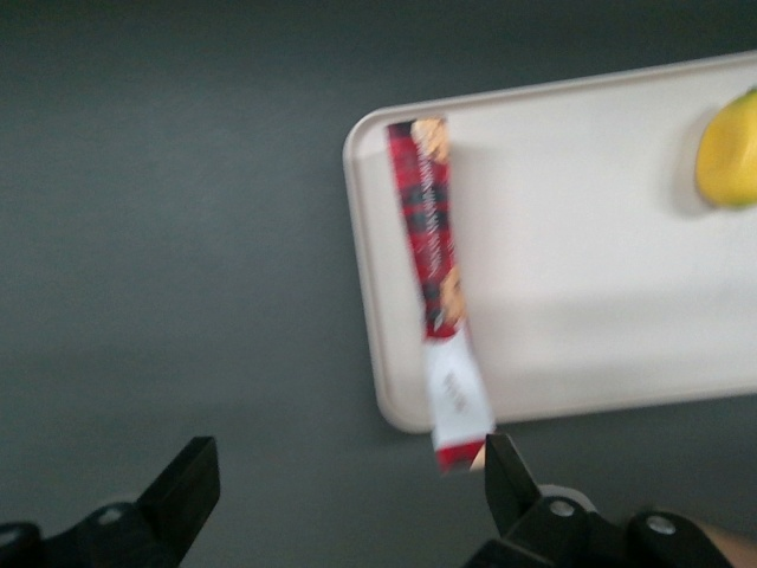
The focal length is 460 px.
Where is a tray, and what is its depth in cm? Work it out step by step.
Position in the image: (610, 286)
Endpoints: (546, 84), (592, 411)
Size in pixels = √((592 − 546)² + (411 − 84)²) = 330 px
Real size ≈ 27.4 cm
Depth = focal length × real size / size in pixels = 460 × 27.4 / 330 = 38.2 cm
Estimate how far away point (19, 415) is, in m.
0.42
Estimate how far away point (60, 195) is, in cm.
38.9
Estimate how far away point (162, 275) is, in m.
0.39
